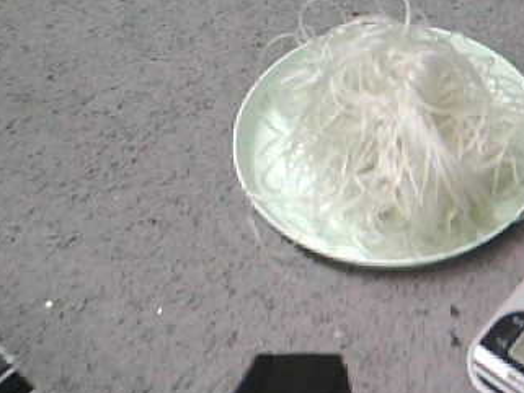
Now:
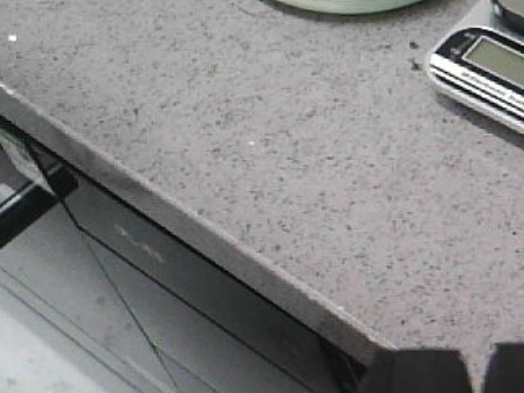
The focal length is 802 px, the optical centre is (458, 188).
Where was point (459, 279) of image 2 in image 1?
out of view
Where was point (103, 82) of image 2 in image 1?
[111, 351]
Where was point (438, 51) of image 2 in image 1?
[482, 341]
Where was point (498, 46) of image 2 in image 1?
out of view
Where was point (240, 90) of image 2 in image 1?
hidden
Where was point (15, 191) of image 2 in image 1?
hidden
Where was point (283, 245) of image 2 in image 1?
out of view
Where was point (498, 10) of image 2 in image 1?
out of view
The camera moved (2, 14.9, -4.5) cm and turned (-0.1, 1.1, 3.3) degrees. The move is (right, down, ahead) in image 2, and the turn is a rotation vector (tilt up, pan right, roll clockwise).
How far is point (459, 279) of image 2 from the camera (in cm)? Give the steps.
Same point in image 1: out of view, so can't triangulate
Depth by eye ≈ 37.6 cm
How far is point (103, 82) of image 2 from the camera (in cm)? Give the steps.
Same point in image 1: (111, 351)
Lens distortion: small
Without the rotation = (111, 351) rotated by (0.1, -1.1, -3.3) degrees = (103, 371)
Disparity in y = 371 - 82 = 289 px
Pixels from centre = 371 - 188 = 183 px
Depth = (focal length * move down - pixels from centre * move ahead) / disparity = (802 * 14.9 - 183 * (-4.5)) / 289 = (11949.8 - (-823.5)) / 289 = 12773.3 / 289 = 44.2 cm
